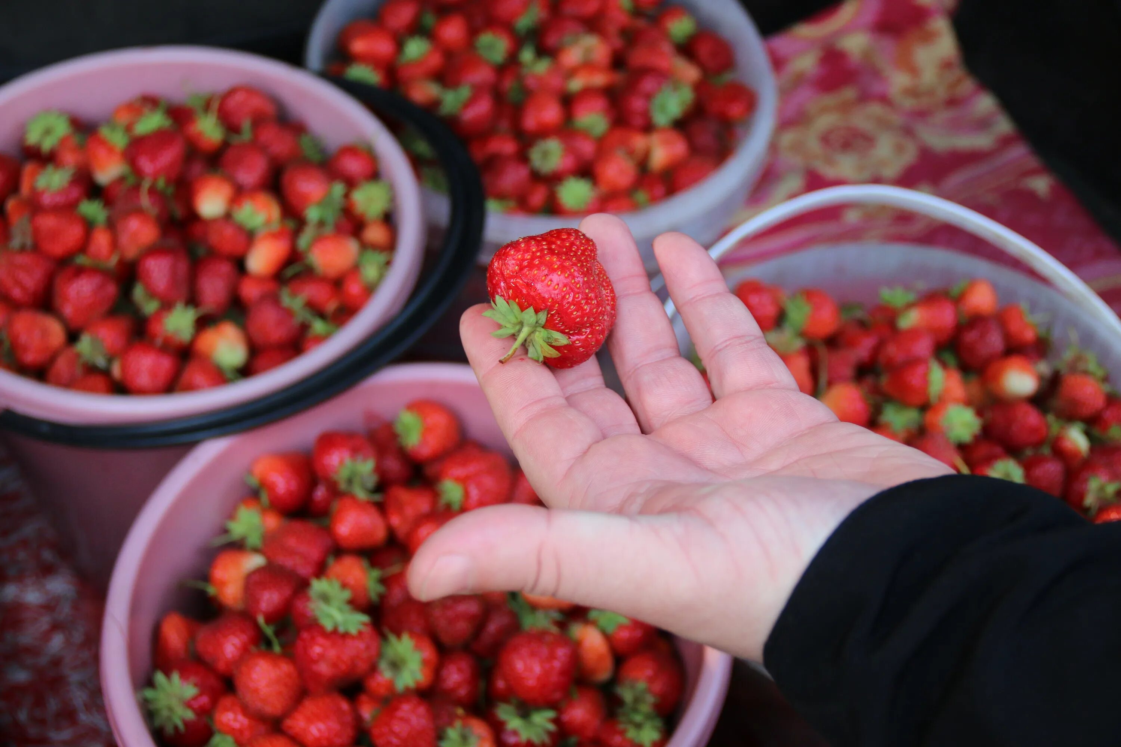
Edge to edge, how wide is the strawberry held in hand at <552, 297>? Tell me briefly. The strawberry held in hand at <552, 297>: about 0.037 meters.
